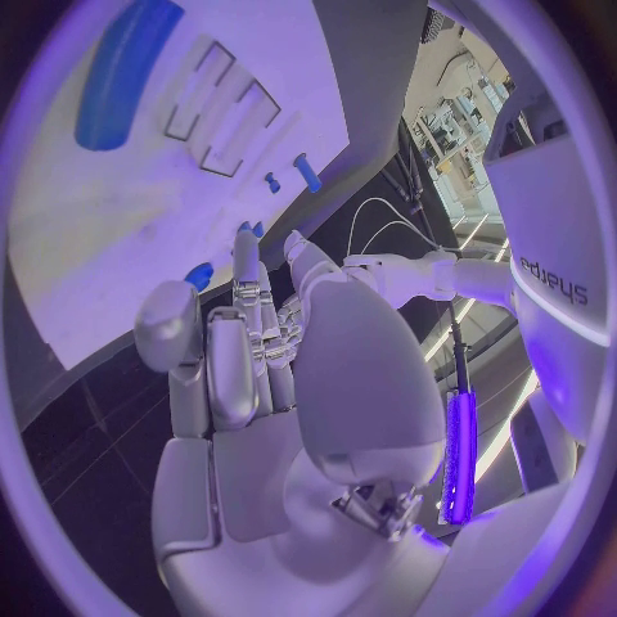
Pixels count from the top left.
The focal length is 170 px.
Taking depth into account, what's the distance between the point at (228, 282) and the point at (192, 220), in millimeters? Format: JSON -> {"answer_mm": 296}
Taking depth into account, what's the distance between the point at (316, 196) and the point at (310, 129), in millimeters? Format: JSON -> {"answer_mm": 221}
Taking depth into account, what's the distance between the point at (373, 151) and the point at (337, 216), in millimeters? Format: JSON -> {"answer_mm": 338}
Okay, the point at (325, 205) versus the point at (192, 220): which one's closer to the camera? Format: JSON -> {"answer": "point at (192, 220)"}
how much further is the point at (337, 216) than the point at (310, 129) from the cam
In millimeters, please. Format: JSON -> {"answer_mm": 518}
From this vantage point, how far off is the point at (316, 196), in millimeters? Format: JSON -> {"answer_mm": 385}
